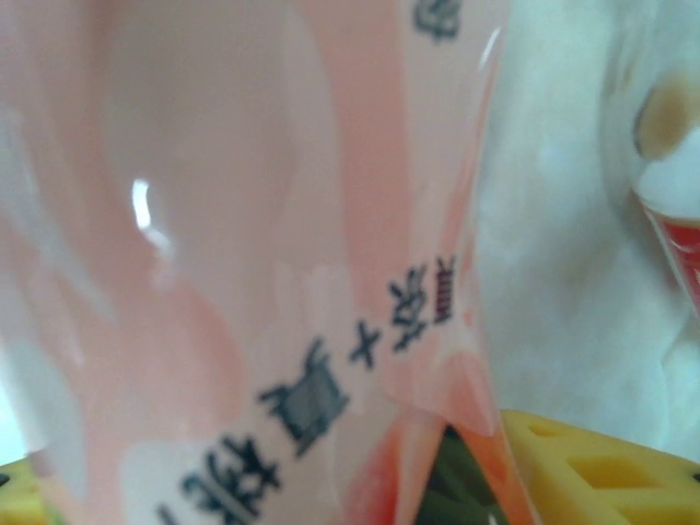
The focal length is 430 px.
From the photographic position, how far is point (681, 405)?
142 mm

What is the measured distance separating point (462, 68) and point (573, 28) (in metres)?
0.031

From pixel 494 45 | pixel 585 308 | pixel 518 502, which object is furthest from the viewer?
pixel 585 308

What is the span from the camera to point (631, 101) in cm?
11.6

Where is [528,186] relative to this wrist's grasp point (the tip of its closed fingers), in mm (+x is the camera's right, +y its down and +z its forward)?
(47, -57, 22)

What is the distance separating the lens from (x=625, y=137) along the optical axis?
0.118m

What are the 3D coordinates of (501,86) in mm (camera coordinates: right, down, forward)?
(38, -46, 109)

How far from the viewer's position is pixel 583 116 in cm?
11.4

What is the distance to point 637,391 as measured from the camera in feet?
0.450

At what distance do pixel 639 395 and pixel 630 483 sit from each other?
93 millimetres

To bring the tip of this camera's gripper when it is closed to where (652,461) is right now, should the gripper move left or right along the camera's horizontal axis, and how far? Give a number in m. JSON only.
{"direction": "right", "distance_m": 0.046}

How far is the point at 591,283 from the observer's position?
0.126 m

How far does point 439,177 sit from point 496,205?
1.8 centimetres

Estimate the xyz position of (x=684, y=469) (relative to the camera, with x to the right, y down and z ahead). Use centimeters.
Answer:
(5.0, 3.0, 6.4)

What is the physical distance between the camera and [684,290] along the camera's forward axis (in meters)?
0.130

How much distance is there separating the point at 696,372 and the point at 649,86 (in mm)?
93

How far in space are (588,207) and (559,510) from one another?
0.294 ft

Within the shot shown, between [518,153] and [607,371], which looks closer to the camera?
[518,153]

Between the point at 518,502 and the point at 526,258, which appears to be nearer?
the point at 518,502

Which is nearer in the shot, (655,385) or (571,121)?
(571,121)

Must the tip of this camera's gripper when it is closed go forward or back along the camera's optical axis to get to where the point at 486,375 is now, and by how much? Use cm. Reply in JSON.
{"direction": "forward", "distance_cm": 3.0}

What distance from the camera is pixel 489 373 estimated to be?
12.4cm

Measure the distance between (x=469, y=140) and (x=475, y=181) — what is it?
0.010 m

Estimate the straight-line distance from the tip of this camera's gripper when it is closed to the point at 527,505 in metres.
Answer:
0.042

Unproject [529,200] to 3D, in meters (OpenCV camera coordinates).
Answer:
(0.049, -0.018, 0.116)

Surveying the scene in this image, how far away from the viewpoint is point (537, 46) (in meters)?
0.108

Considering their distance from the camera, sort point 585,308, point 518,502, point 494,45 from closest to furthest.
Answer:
point 518,502
point 494,45
point 585,308
